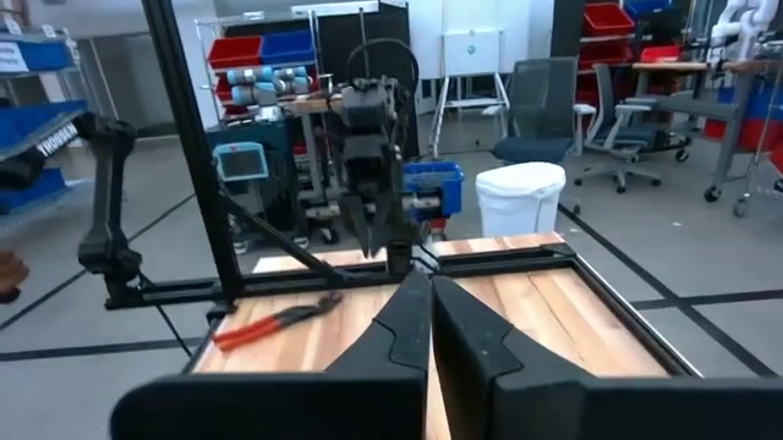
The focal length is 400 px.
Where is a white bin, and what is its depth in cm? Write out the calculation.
Pixel: (518, 188)
Edges: (478, 202), (558, 196)
Apparent size = √((558 - 478)² + (202 - 196)²) = 80 px
Actual size ≈ 38.3 cm
Depth = focal length · actual size / apparent size = 400 · 38.3 / 80 = 191.5 cm
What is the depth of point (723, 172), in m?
2.990
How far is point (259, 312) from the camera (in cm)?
78.6
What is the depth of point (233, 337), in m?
0.705
